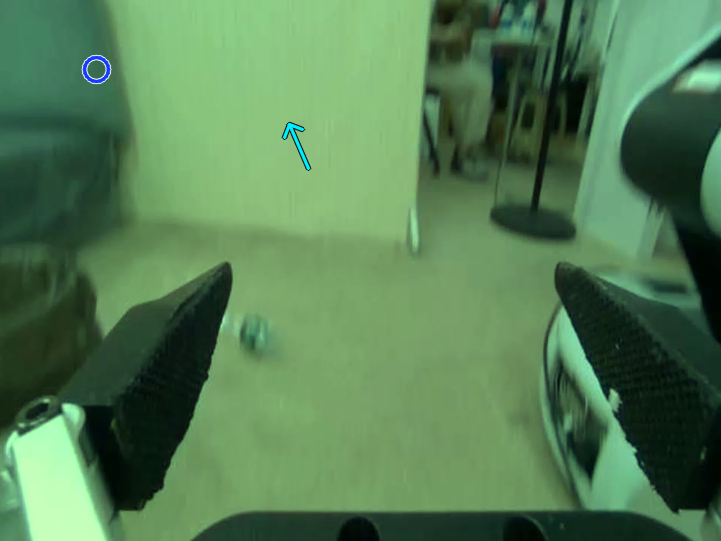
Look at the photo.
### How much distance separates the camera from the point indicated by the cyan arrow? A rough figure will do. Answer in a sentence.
The camera's distance to the point indicated by the cyan arrow comes out to 5 feet.

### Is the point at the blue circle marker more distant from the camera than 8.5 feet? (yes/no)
no

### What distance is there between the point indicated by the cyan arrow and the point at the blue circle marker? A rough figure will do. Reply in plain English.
Straight-line distance, the point indicated by the cyan arrow to the point at the blue circle marker: 2 feet.

